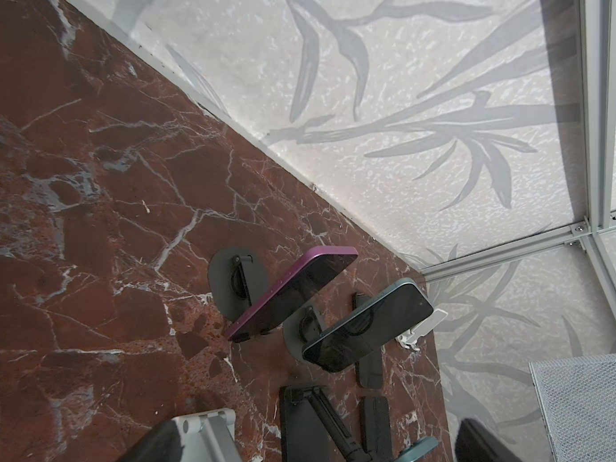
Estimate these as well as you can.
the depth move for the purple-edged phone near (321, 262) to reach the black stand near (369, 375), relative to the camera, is farther
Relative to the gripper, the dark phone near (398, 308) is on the right.
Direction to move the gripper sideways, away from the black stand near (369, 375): left.
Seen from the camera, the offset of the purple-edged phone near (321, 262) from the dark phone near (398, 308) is 8.3 centimetres left, 4.5 centimetres up and 7.2 centimetres back.
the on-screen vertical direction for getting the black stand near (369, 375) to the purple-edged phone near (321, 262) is up
